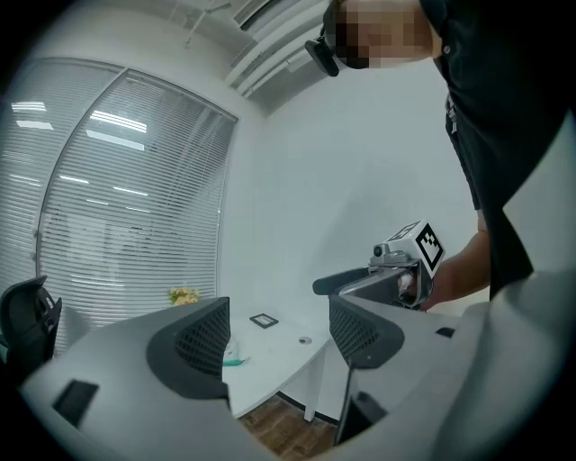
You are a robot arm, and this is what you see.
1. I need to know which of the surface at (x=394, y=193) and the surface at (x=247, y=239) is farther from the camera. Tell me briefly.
The surface at (x=247, y=239), by depth.
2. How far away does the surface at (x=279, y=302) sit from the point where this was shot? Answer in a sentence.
The camera is 89.0 cm from the surface at (x=279, y=302).
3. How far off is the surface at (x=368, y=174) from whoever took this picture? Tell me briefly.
Approximately 63.7 cm.
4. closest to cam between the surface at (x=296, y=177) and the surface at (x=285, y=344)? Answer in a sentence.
It's the surface at (x=285, y=344).
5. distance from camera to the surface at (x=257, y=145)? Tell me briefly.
122.4 cm or so.
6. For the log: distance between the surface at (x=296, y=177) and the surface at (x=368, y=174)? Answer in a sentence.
That's roughly 47.9 cm.
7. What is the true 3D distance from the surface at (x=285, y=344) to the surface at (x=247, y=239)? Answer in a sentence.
I get 77.5 cm.
